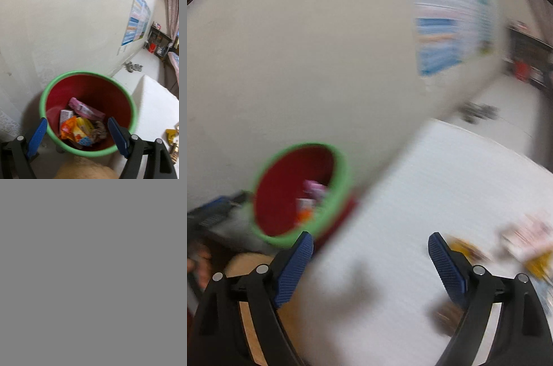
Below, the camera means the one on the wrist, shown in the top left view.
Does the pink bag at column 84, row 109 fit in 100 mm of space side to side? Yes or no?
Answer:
Yes
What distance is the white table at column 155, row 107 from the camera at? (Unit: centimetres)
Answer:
26.3
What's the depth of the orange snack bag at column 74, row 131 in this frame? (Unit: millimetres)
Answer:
304
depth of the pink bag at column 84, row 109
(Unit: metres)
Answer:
0.359
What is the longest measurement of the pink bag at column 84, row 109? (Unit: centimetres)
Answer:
15.4
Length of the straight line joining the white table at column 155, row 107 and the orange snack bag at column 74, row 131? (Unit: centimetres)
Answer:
31.3
